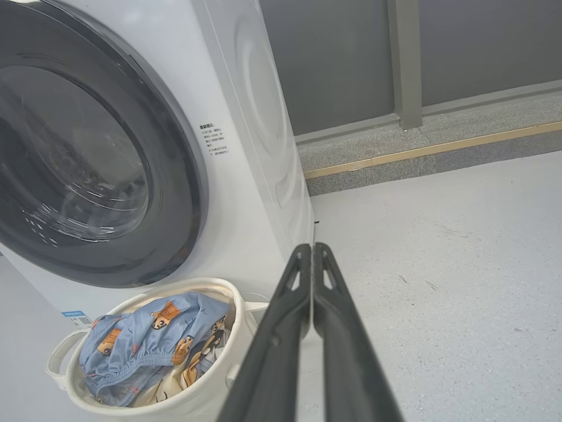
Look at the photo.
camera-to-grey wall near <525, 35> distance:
43.4 inches
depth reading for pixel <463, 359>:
19.5 inches
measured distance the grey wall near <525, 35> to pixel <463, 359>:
55.1 inches
